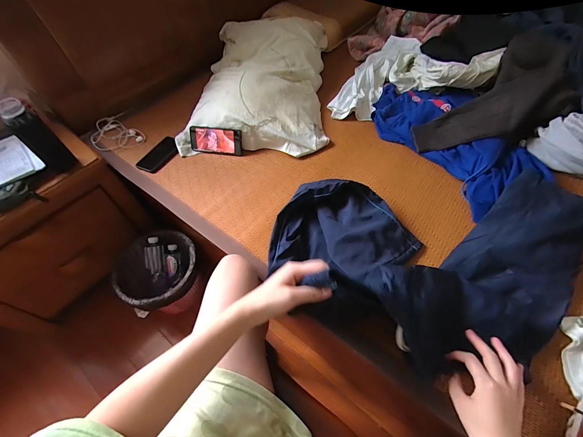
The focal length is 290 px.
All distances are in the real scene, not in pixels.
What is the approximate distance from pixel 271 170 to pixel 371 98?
0.452m

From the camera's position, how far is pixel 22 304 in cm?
89.8

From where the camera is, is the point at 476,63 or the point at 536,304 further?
the point at 476,63

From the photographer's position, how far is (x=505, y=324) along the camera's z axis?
492 millimetres

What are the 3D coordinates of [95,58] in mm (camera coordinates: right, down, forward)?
(-618, -505, 907)

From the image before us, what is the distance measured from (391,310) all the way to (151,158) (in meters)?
0.842

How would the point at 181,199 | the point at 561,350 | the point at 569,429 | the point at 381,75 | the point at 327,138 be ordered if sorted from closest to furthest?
the point at 569,429 < the point at 561,350 < the point at 181,199 < the point at 327,138 < the point at 381,75

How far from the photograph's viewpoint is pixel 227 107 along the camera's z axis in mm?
872

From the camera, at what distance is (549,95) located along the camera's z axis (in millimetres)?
742

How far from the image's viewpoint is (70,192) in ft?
2.726

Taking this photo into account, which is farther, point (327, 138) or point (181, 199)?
point (327, 138)

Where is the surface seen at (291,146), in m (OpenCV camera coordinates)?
(0.001, -0.216, 0.866)

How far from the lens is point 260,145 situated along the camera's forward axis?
0.893m

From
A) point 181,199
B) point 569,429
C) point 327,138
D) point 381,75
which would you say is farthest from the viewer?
point 381,75

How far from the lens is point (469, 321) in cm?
49.4

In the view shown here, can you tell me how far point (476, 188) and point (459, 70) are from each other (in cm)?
37.4

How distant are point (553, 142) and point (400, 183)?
38.4 centimetres

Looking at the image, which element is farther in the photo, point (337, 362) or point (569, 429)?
point (337, 362)

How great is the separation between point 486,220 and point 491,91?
0.416m

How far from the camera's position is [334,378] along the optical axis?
2.955 feet

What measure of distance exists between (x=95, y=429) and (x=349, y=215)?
568mm

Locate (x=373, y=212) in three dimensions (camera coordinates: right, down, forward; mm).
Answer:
(195, -14, 685)

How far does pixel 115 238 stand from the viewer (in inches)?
40.26
